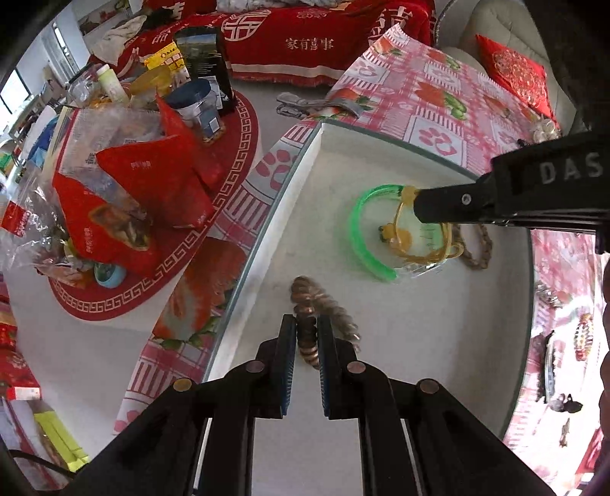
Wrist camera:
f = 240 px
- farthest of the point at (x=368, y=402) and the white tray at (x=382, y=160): The white tray at (x=382, y=160).
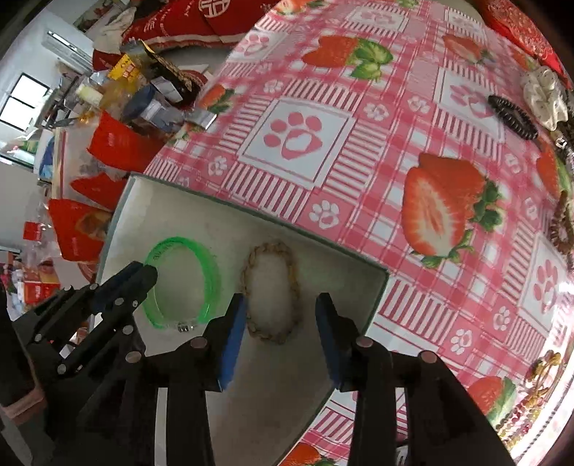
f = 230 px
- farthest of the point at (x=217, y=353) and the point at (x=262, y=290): The point at (x=262, y=290).
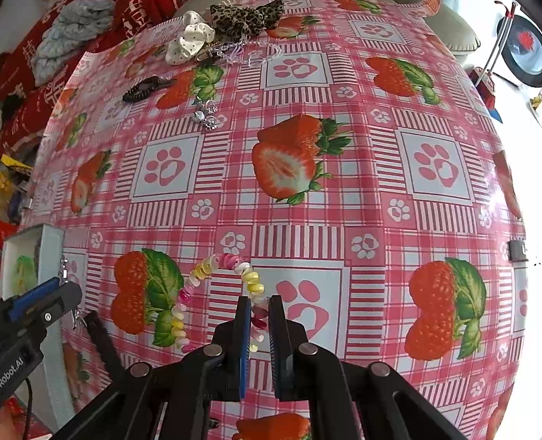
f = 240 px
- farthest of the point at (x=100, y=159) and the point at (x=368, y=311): The point at (x=100, y=159).
